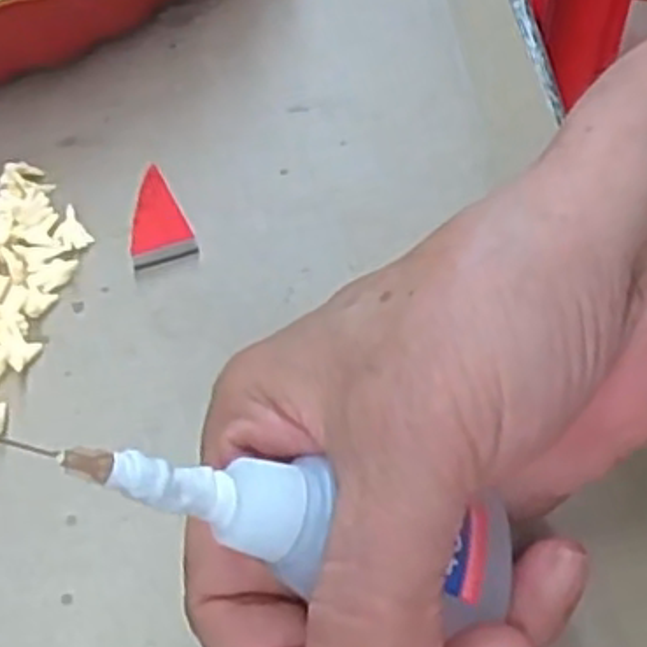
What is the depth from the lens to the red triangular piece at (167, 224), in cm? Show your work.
Edge pixels: (151, 164), (151, 266)
Real size parallel to the image plane ≈ 3.0 cm
Size in the image = 266 - 164 = 102 px
Focal length ≈ 1000 px
Distance = focal length * real size / size in the image = 1000 * 3.0 / 102 = 29.4 cm
